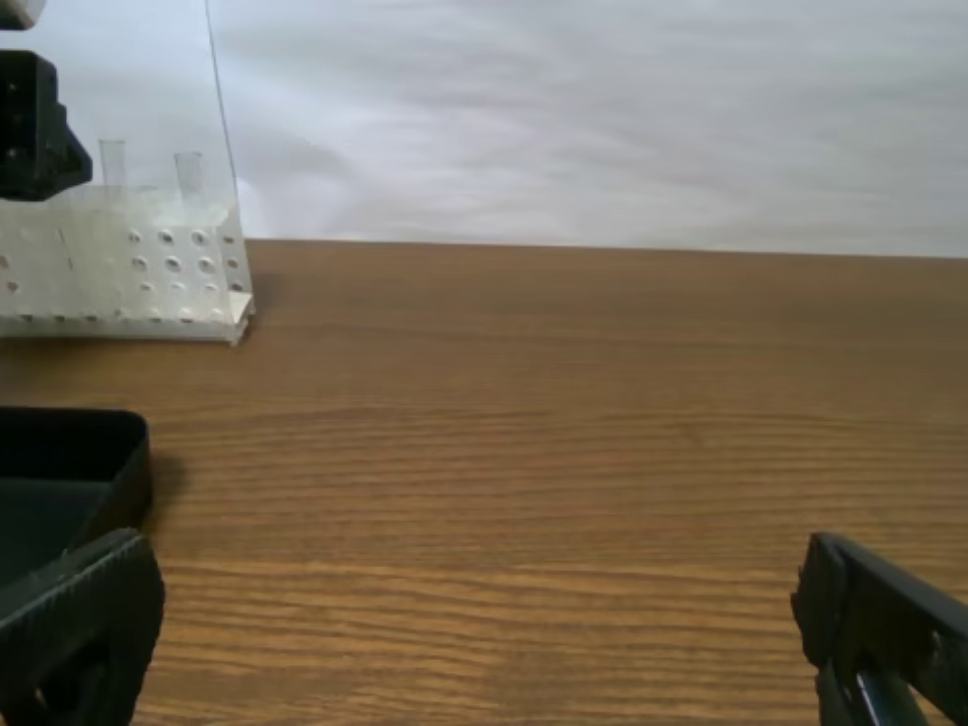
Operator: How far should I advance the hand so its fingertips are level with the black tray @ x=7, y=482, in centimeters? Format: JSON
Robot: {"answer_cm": 16.5}
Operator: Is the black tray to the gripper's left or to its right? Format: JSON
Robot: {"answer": "left"}
